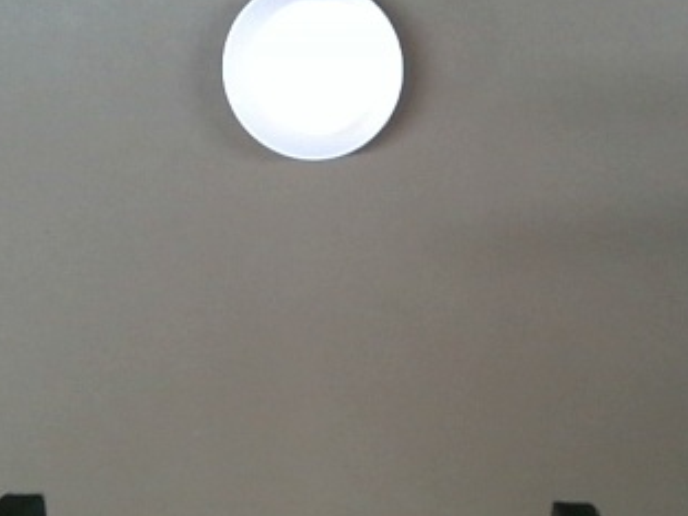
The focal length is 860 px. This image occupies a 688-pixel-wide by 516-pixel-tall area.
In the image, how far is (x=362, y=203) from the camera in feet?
2.042

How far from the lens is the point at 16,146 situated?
24.54 inches

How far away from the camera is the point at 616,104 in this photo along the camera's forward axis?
594 millimetres

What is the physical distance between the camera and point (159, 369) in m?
0.663

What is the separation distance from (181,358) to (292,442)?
10.8 cm

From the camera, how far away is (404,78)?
1.961 ft

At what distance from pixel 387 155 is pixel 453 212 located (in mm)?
64

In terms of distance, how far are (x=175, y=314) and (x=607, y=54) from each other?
36.7 centimetres

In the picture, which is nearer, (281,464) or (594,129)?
(594,129)

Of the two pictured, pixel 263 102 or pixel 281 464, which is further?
pixel 281 464

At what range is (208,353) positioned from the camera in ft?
2.158

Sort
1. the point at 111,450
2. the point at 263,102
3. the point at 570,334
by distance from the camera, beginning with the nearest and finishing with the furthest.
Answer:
the point at 263,102
the point at 570,334
the point at 111,450

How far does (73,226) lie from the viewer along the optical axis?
0.637 m

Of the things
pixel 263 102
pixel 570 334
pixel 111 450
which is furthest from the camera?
pixel 111 450

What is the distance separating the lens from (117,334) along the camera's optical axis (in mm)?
657

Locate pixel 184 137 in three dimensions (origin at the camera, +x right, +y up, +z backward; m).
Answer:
(-0.115, 0.087, -0.616)

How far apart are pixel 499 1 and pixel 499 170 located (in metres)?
0.118

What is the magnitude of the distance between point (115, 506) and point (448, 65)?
434 mm

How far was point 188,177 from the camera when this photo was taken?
624 millimetres

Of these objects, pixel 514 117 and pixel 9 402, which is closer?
pixel 514 117

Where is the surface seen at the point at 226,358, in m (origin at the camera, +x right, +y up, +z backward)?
(-0.090, -0.076, -0.658)

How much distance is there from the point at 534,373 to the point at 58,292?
1.201 ft

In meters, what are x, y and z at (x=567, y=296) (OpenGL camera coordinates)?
(0.166, -0.028, -0.632)
